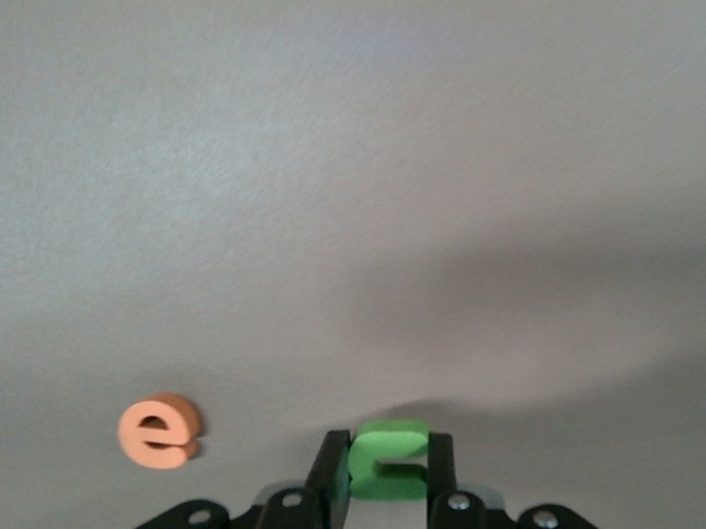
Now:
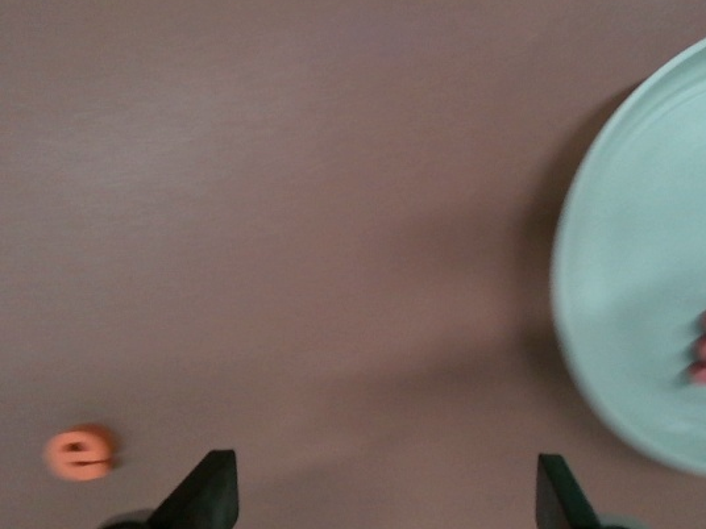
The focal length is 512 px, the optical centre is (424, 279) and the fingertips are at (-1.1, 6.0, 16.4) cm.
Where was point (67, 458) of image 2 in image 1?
[143, 436]
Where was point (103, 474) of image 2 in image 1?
[184, 463]
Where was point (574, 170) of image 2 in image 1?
out of view
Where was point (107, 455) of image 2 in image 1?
[191, 439]
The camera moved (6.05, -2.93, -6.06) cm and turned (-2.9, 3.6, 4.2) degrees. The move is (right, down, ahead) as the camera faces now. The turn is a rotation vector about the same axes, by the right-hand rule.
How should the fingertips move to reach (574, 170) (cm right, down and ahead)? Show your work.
In image 1: out of view, so can't triangulate
Estimated depth ≈ 22.5 cm
Right of the camera = (x - centre x) * depth / focal length = (574 - 424) * 22.5 / 512 = 6.6 cm
Down from the camera = (y - centre y) * depth / focal length = (170 - 279) * 22.5 / 512 = -4.8 cm
From the fingertips = (right, down, depth) - fingertips = (6.6, -4.8, 22.5) - (-1.1, 6.0, 16.4) = (7.7, -10.8, 6.1) cm
Between the fingers? no
